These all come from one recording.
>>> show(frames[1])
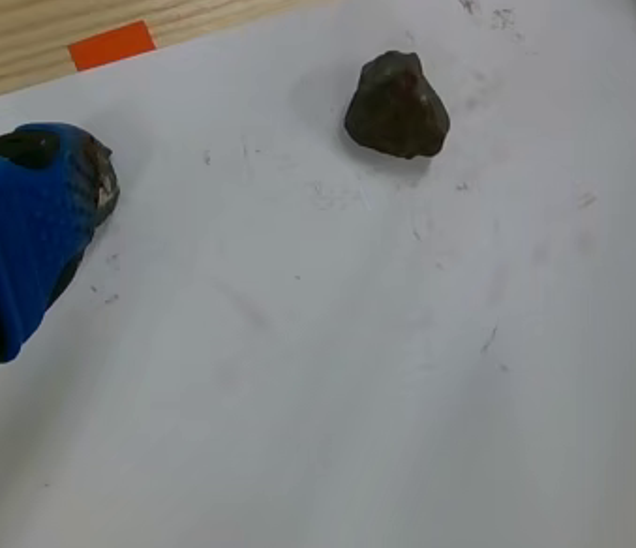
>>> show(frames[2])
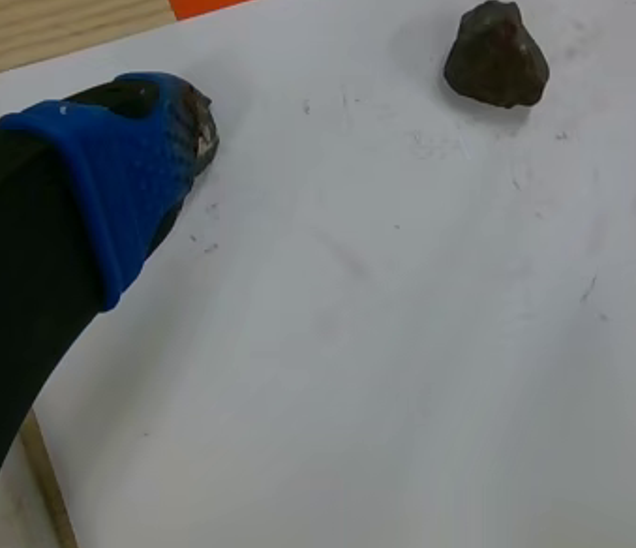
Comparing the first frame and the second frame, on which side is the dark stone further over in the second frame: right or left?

right

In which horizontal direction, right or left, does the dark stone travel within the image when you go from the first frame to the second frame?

right

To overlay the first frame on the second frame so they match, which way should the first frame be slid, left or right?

right

